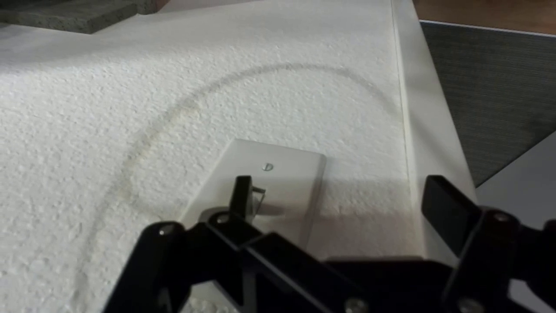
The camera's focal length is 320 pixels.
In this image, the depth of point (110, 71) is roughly 31.9 cm.
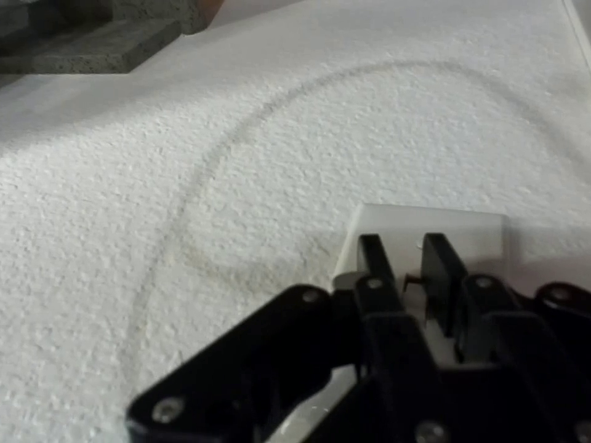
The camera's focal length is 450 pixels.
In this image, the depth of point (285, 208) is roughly 23.2 cm.
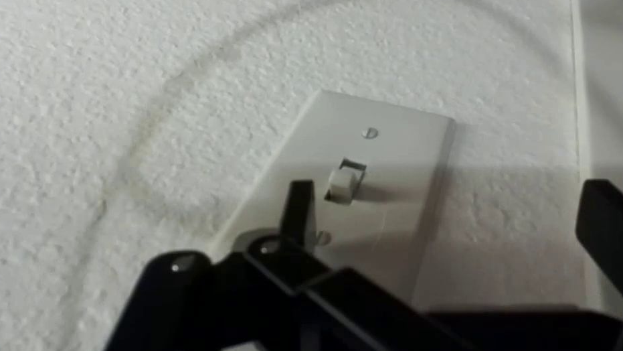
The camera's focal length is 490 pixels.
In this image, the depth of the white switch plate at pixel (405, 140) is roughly 20.9 cm.
